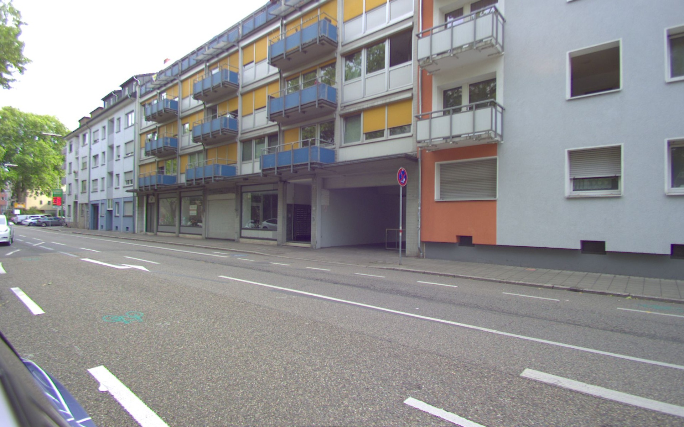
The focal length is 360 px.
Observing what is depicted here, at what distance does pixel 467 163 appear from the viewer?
12.3 m

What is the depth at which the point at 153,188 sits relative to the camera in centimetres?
2634

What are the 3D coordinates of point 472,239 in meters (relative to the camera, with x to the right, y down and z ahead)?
(4.63, 0.89, 12.15)

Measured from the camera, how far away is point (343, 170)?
15651 millimetres

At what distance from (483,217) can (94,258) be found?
13.8 metres

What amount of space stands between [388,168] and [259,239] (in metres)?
9.11

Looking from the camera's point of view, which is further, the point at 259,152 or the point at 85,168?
the point at 85,168

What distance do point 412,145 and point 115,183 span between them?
34017 mm

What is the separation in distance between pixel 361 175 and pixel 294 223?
17.1ft

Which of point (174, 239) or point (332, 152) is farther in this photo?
point (174, 239)

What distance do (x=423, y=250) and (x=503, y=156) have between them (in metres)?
4.18

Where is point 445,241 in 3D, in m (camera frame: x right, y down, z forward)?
(3.79, 1.00, 12.40)

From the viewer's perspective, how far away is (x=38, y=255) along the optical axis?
553 inches

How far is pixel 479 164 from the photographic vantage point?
12021 millimetres

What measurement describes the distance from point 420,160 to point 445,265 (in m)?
3.82

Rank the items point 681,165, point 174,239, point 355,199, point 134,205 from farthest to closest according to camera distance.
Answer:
point 134,205 → point 174,239 → point 355,199 → point 681,165

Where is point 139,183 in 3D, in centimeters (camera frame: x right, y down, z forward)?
(-1550, -218, 2800)

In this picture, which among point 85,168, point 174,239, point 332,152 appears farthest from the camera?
point 85,168

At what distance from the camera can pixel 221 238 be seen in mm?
22725

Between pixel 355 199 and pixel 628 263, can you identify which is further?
pixel 355 199

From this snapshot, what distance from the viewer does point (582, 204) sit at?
9.83m

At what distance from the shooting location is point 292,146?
15974 mm

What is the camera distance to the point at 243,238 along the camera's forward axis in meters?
21.1
